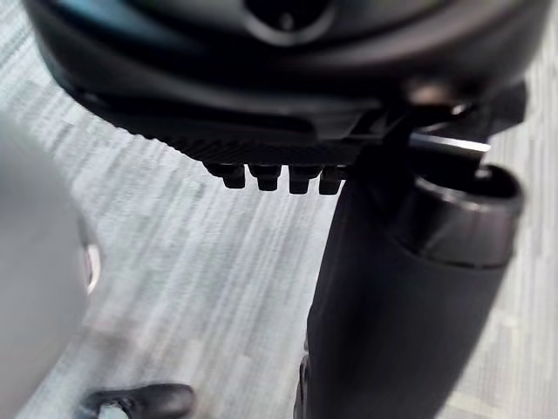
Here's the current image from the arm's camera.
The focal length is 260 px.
Need depth of the spot at (67, 161) from the camera. Tell me briefly. -> Somewhere near 49.4 centimetres.
Given the spot at (264, 159) and the spot at (138, 281), return the one closer to the camera. Tell me briefly. -> Pretty sure it's the spot at (264, 159).
For my depth test, please say which of the spot at (275, 370) and the spot at (329, 243) is the farther object. Tell me briefly. -> The spot at (275, 370), it's more distant.
how far is the spot at (264, 159) from the spot at (329, 243) in real life
Tell me briefly. -> roughly 2.5 centimetres
Camera distance of the spot at (64, 99)? Tell me briefly. -> 51.1 centimetres from the camera.
Give me the range from the camera to the spot at (180, 299). Tell me briefly. -> The camera is 52.0 centimetres from the spot at (180, 299).
